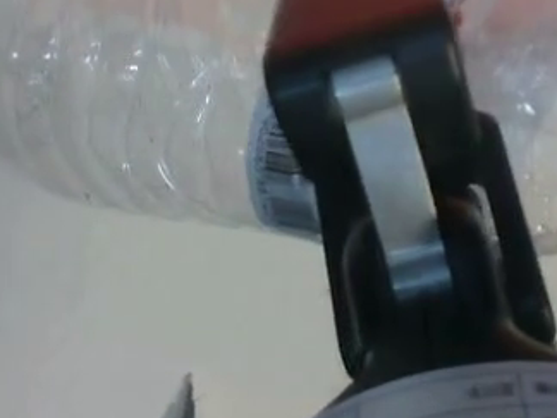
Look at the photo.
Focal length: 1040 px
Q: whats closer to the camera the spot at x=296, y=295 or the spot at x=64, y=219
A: spot at x=64, y=219
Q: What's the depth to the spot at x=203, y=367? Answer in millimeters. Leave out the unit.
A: 643
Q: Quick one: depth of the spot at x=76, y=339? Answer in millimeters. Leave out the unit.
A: 599
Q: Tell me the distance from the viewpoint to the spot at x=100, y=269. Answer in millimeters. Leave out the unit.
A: 568
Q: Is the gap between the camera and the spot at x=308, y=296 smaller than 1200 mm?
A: Yes.
